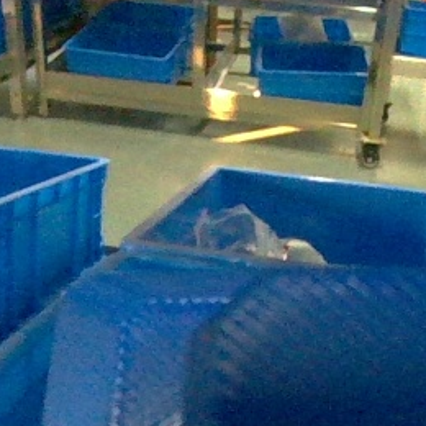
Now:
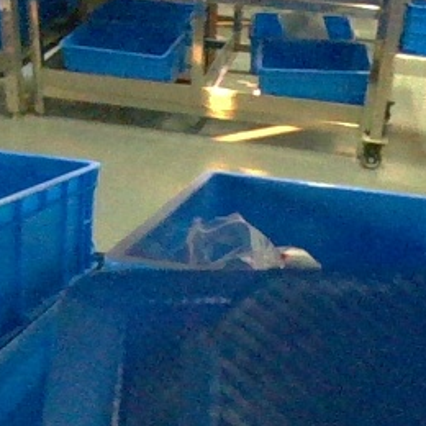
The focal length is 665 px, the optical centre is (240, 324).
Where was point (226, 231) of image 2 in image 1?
[232, 222]
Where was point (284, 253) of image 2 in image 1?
[286, 244]
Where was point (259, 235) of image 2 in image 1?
[263, 225]
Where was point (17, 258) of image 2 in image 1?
[33, 247]
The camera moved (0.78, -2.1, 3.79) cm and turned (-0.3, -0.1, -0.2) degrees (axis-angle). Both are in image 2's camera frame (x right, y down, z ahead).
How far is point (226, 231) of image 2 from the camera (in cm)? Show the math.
Match in image 1: (232, 222)
Lens distortion: small
Corrected for the turn = (232, 222) rotated by (0.3, 0.1, 0.2) degrees = (234, 218)
Parallax in y = 218 - 231 = -13 px
Pixels from centre = 218 - 324 = -106 px
Depth = (focal length × move down - pixels from centre × move ahead) / parallax = (665 × (-2.1) - (-106) × 3.79) / (-13) = (-1396.5 - (-401.74)) / (-13) = -994.76 / (-13) = 76.5 cm
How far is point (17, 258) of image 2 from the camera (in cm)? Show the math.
Match in image 1: (33, 247)
Lens distortion: small
Corrected for the turn = (33, 247) rotated by (0.3, 0.1, 0.2) degrees = (34, 243)
Parallax in x = 34 - 17 = 17 px
Pixels from centre = 34 - 240 = -206 px
Depth = (focal length × move right - pixels from centre × move ahead) / parallax = (665 × 0.78 - (-206) × 3.79) / 17 = (518.7 - (-780.74)) / 17 = 1299.44 / 17 = 76.4 cm
